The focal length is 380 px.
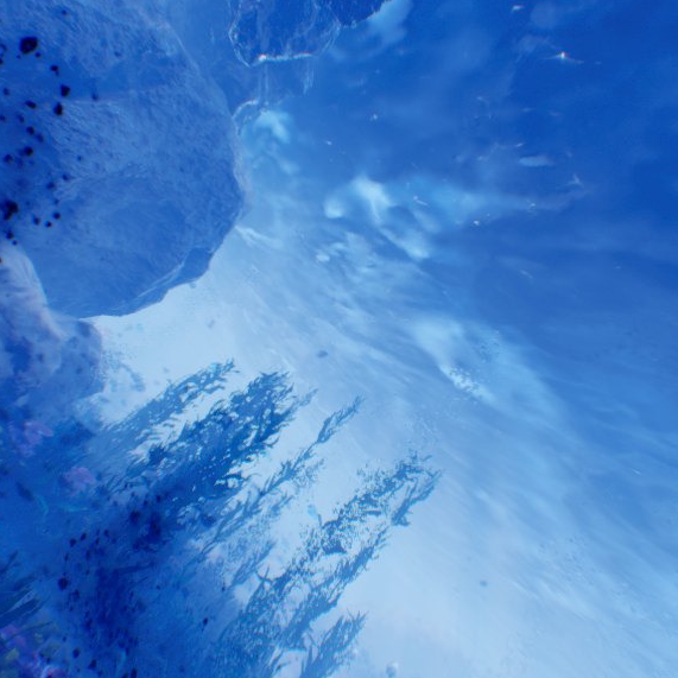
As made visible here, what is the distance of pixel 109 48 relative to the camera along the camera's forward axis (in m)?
8.71

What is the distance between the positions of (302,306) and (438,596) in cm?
3973

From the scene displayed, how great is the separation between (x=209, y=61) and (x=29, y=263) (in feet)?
24.3

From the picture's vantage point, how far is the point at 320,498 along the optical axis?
67684 mm

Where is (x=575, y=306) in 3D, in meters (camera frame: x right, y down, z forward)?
(6.32, -0.87, 9.99)

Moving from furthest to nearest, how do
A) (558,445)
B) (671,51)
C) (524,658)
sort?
(524,658) > (558,445) > (671,51)

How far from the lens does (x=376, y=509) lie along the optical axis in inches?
405

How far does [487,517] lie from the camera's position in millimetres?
21877

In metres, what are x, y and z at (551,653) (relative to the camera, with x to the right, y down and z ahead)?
(15.18, 22.35, 27.61)

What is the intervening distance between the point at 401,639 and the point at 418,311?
95.3 feet

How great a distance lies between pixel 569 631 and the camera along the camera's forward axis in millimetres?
22960

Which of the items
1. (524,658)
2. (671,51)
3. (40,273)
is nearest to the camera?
(671,51)

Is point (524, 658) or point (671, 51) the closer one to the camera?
point (671, 51)

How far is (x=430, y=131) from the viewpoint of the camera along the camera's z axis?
999cm

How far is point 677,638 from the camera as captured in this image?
50.9ft

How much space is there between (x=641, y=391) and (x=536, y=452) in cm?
586

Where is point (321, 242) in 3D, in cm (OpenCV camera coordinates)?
(-80, -447, 1740)

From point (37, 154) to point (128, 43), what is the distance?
340 cm

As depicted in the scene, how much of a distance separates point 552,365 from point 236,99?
1250cm

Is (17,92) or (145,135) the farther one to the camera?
(145,135)

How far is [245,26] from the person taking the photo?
878 centimetres

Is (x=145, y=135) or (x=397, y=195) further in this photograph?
(x=397, y=195)

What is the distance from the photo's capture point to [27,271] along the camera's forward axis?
916cm
